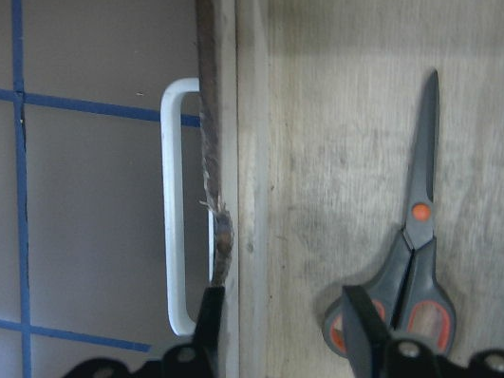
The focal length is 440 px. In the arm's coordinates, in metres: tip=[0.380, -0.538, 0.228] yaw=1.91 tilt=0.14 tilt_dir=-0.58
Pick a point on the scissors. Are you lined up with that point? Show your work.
Scissors: pixel (410, 301)
Going straight down, the gripper lands at: (292, 204)
Offset right in the picture ≈ 0.072 m
Offset up in the picture ≈ -0.056 m
Picture right, in the arm's axes = (cos(yaw), sin(yaw)) = (cos(1.91), sin(1.91)) = (-0.333, 0.943)
Picture up, in the arm's axes = (-sin(yaw), cos(yaw)) = (-0.943, -0.333)
Move = offset right × picture right + offset up × picture up = 0.072 × (-0.333, 0.943) + (-0.056) × (-0.943, -0.333) = (0.029, 0.087) m
New position = tip + move = (0.380, -0.538) + (0.029, 0.087) = (0.409, -0.451) m
Length of the move = √(0.029² + 0.087²) = 0.092 m
Lined up (within 0.02 m)? 0.092 ≥ 0.02, so no
